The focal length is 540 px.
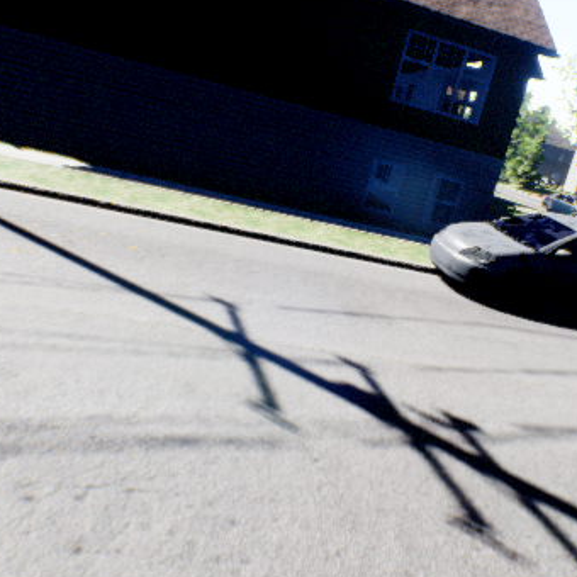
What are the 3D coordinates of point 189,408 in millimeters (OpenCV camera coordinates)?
(-700, 859, 4194)

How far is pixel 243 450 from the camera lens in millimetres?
3847

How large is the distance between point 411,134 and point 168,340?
41.5ft

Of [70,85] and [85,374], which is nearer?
[85,374]

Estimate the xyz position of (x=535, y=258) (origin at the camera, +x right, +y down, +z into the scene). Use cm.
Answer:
(422, -51, 879)

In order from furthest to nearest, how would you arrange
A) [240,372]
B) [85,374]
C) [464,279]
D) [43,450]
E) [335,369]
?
[464,279] > [335,369] > [240,372] > [85,374] > [43,450]

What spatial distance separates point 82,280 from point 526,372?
516 cm

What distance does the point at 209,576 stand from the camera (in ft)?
9.33

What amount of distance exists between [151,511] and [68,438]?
809 millimetres

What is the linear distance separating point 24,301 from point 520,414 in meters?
4.82

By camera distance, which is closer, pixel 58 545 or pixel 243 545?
pixel 58 545

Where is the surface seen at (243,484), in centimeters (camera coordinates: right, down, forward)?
(-25, 119, 352)

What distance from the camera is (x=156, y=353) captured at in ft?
16.0

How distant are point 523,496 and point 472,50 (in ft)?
47.4

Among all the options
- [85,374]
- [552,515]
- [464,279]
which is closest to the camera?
[552,515]

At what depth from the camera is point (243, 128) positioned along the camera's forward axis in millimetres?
15329

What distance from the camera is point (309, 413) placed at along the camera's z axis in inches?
176

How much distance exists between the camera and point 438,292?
29.5 feet

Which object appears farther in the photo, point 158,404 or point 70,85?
point 70,85

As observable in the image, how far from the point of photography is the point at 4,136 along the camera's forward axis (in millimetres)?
15003

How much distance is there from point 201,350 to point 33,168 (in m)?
7.15

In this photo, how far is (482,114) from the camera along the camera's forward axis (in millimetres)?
15653

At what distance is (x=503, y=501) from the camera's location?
388 cm
